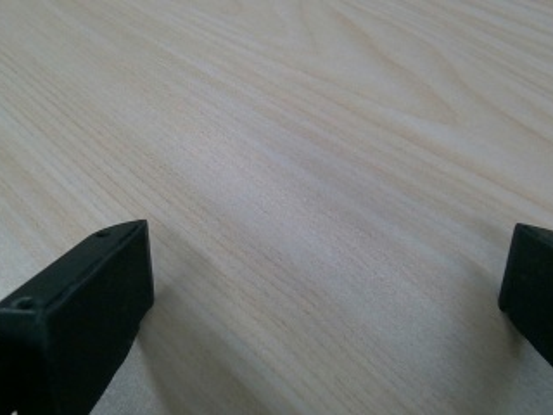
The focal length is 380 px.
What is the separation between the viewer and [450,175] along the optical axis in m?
0.115

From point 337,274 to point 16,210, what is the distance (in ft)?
0.318

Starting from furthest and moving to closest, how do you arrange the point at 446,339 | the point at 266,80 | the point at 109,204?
1. the point at 266,80
2. the point at 109,204
3. the point at 446,339

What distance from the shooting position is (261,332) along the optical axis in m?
0.095

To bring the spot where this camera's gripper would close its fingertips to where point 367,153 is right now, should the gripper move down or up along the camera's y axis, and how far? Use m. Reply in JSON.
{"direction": "up", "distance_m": 0.024}

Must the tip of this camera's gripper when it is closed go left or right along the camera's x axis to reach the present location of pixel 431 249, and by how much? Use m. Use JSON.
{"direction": "right", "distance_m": 0.031}

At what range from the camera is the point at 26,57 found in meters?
0.145

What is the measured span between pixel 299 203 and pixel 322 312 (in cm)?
3.2

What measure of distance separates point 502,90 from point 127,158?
13.1 centimetres

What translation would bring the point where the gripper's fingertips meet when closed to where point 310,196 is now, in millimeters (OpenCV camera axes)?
(-2, -10, 1)

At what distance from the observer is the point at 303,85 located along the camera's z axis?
0.134 meters

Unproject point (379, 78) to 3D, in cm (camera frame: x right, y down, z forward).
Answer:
(3.7, -4.7, 13.4)

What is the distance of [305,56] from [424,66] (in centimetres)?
4.4

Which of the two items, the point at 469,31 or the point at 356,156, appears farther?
the point at 469,31

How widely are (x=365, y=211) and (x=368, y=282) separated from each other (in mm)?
21

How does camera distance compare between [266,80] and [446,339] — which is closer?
[446,339]

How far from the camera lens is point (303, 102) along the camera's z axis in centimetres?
13.0

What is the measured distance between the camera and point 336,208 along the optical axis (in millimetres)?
111

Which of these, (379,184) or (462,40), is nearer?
(379,184)

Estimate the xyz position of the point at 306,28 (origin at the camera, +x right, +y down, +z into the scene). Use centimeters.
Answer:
(1.2, -7.1, 14.8)

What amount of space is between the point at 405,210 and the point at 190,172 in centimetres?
6.6

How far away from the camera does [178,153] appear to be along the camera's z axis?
0.400 ft

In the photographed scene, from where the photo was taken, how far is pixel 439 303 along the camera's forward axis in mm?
97

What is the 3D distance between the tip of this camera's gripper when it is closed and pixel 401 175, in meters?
0.031

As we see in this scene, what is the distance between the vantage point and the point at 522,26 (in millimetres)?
146

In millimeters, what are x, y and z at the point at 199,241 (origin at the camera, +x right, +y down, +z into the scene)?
(-22, 10, 107)

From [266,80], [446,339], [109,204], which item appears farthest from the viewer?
[266,80]
